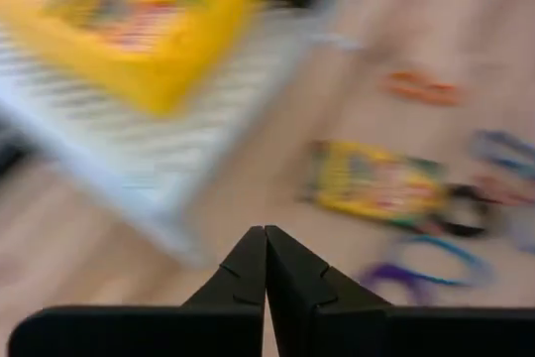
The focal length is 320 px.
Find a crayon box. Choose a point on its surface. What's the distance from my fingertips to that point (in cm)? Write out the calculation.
Where the fingertips would meet: at (265, 238), depth: about 11.0 cm
Crayon box: at (376, 183), depth: about 29.1 cm
Forward = object depth - fingertip depth = 29.1 - 11.0 = 18.1 cm
Right of the fingertips: about 11.8 cm
Down from the fingertips: about -1.7 cm
Straight-line distance = sqrt(forward^2 + right^2 + down^2) = sqrt(18.1^2 + 11.8^2 + (-1.7)^2) = 21.7 cm
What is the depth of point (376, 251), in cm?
27.5
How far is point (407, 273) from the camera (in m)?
0.27
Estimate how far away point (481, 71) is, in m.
0.36
